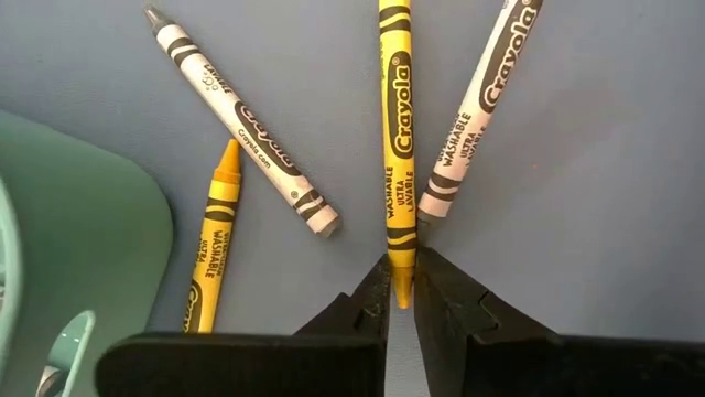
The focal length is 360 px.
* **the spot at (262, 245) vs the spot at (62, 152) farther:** the spot at (262, 245)
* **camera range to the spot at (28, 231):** 60 millimeters
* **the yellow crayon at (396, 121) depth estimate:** 97 millimeters
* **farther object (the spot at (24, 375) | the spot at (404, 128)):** the spot at (404, 128)
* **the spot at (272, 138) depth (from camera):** 110 millimeters
